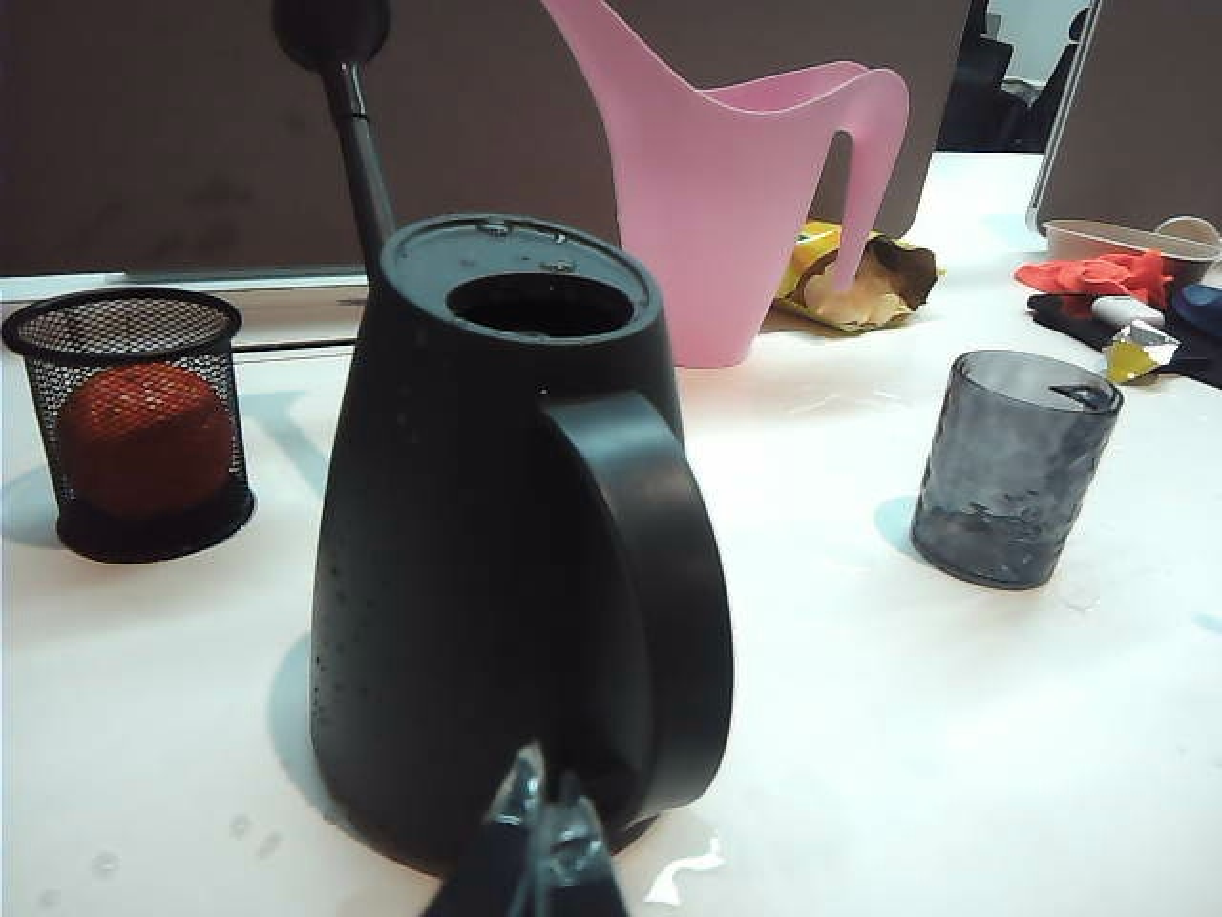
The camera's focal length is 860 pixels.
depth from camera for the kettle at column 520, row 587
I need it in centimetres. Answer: 22.4 cm
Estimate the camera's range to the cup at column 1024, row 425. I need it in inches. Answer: 15.4 in
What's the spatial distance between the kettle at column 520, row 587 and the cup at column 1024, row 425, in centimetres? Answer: 27.0 cm
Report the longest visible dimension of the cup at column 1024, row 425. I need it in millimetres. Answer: 120 mm
